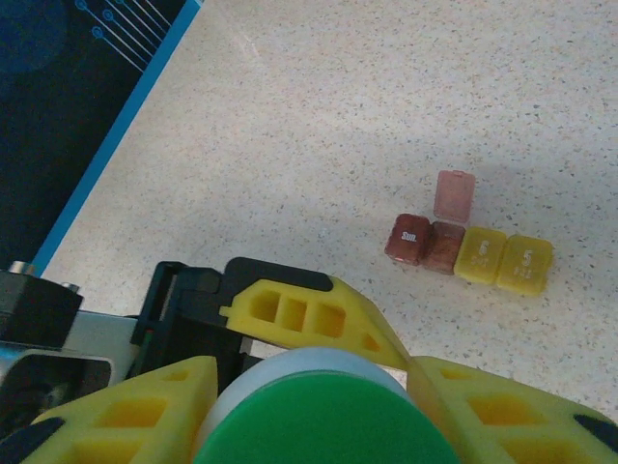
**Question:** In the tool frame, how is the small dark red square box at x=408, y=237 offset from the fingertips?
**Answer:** right by 7.8 cm, down by 6.5 cm, forward by 20.8 cm

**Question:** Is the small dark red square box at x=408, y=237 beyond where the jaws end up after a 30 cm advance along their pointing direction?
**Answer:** no

